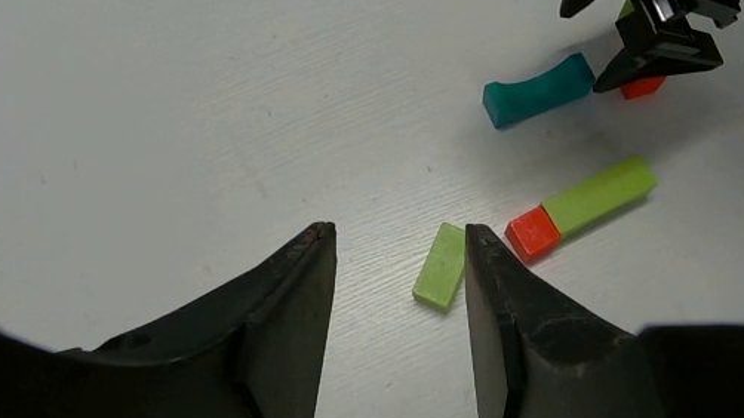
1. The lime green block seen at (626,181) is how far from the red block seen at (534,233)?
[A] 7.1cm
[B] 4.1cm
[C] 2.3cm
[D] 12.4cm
[A] 7.1cm
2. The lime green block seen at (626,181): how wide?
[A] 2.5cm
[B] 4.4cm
[A] 2.5cm
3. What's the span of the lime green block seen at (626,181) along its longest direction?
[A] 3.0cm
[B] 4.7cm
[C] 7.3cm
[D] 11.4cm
[C] 7.3cm
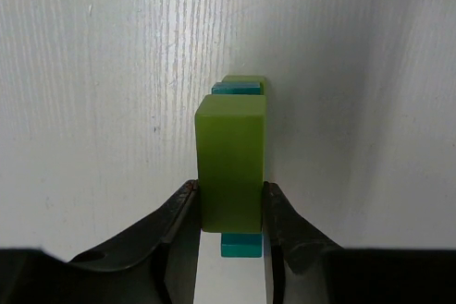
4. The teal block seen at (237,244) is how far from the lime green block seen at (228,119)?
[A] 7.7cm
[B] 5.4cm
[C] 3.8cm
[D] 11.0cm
[D] 11.0cm
